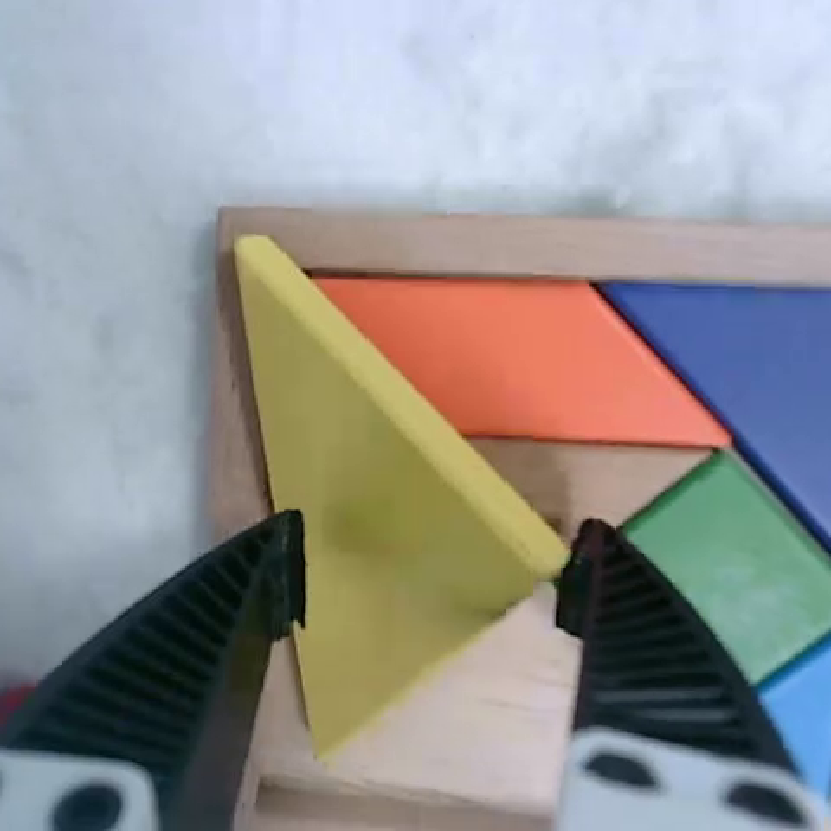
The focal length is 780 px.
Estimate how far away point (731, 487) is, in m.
0.146
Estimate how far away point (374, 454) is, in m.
0.142
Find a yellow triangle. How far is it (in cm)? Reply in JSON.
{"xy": [426, 546], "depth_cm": 14.2}
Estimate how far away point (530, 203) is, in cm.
14.2
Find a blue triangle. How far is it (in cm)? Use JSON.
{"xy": [792, 364], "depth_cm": 13.9}
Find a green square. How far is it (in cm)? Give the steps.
Position in the image: (760, 580)
Opposite edges: (676, 485), (809, 642)
Size in pixels = √((809 − 676)² + (642 − 485)²) = 206 px
True size ≈ 4.0 cm
Depth = focal length × true size ÷ size in pixels = 780 × 4.0 ÷ 206 = 15.1 cm
